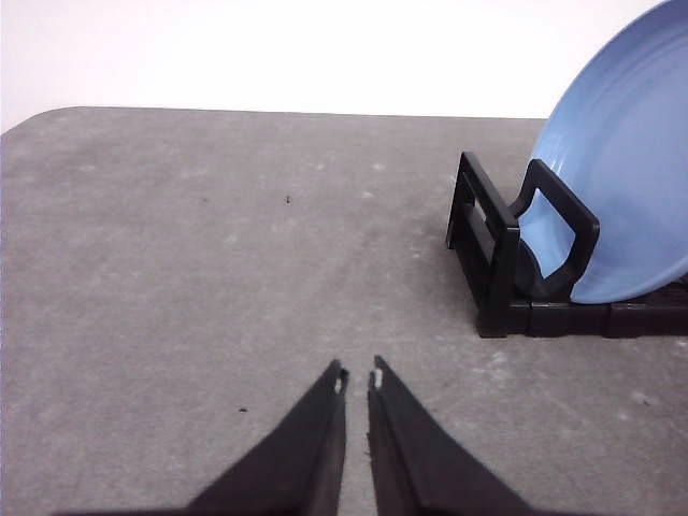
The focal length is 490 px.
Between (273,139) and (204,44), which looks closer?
(273,139)

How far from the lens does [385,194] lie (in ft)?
1.587

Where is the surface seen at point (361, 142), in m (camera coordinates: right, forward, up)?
(0.005, 0.609, 0.144)

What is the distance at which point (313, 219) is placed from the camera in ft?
1.420

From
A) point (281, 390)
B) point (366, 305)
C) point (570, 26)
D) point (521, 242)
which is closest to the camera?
point (281, 390)

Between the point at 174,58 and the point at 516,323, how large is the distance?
58.6 cm

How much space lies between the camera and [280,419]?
0.250 m

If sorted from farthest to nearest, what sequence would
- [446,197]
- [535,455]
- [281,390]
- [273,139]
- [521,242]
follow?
1. [273,139]
2. [446,197]
3. [521,242]
4. [281,390]
5. [535,455]

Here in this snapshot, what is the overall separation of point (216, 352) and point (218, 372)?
0.056ft

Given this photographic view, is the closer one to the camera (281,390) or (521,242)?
(281,390)

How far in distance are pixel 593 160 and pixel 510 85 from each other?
371mm

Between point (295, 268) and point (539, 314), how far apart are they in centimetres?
17.4

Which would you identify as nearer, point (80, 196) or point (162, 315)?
point (162, 315)

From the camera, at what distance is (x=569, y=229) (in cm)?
35.0

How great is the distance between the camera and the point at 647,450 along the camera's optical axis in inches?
9.58

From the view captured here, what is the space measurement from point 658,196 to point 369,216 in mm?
225

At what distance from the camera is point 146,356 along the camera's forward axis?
284 millimetres

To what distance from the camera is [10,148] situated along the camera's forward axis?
0.548 metres

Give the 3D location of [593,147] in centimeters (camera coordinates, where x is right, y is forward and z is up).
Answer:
(17.8, 37.0, 8.3)

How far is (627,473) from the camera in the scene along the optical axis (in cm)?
23.2

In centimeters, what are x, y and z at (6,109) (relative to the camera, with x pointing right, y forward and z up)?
(-49.9, 69.4, 21.1)

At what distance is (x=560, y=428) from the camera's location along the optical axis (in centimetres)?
25.3

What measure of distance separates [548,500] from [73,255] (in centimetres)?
35.3
